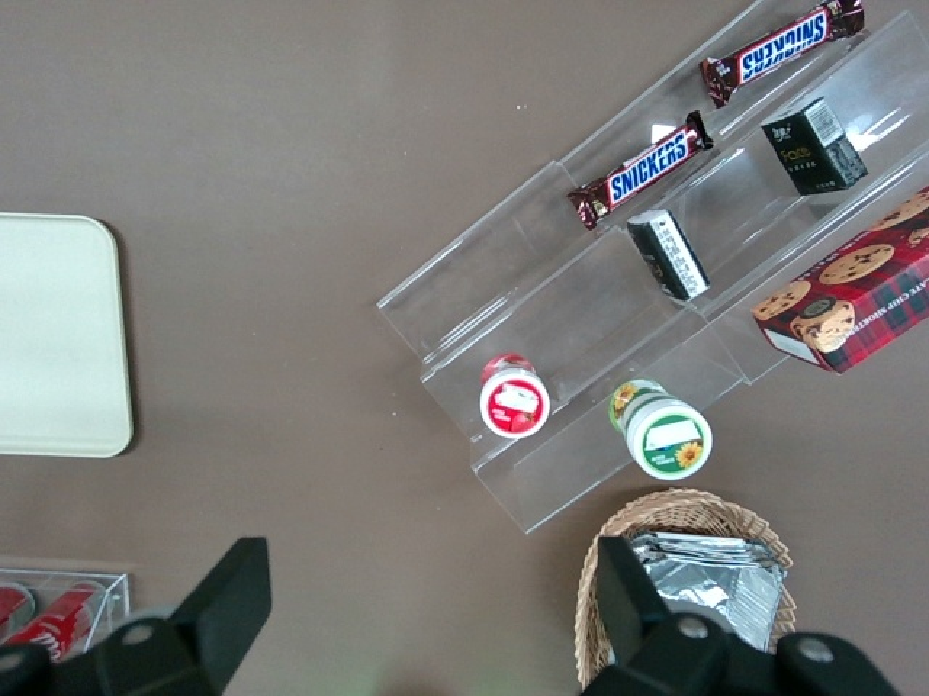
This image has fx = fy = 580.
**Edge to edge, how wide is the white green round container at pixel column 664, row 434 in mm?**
48 millimetres

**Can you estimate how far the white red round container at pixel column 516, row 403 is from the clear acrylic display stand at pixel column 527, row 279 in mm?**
217 millimetres

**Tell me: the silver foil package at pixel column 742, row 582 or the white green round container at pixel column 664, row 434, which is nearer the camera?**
the white green round container

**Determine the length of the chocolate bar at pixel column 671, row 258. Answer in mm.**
77 millimetres

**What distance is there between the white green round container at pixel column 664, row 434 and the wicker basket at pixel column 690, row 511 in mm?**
301 millimetres

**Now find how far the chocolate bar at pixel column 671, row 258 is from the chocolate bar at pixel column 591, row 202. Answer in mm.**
102 millimetres

